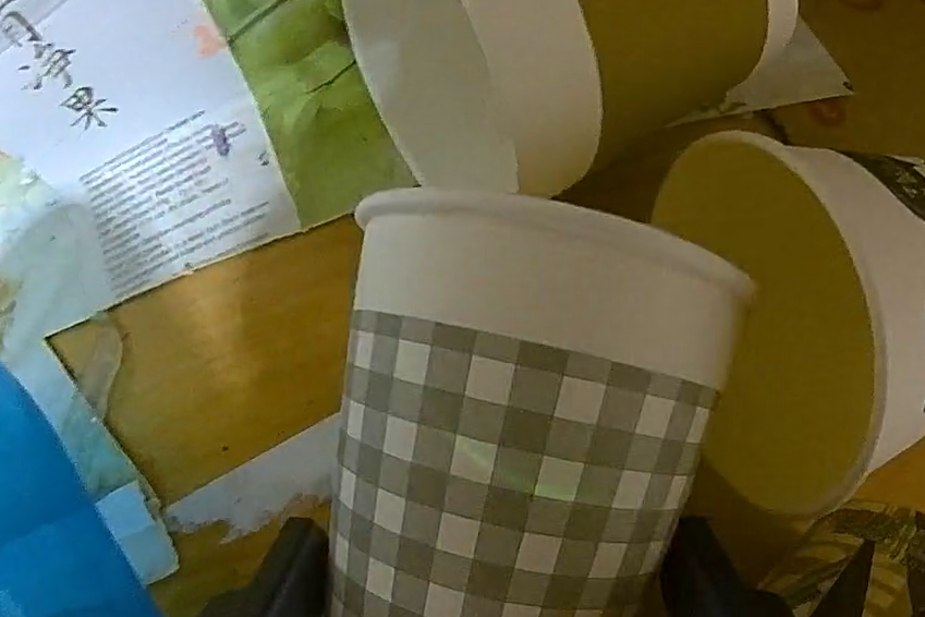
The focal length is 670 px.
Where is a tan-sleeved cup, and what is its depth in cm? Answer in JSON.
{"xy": [526, 31], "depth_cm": 9.6}
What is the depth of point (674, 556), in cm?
10.3
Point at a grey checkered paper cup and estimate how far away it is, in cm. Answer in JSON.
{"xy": [538, 355], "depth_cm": 8.5}
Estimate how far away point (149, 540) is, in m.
0.138
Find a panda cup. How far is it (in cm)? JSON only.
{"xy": [908, 282], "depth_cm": 8.8}
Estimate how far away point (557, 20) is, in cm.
9.6
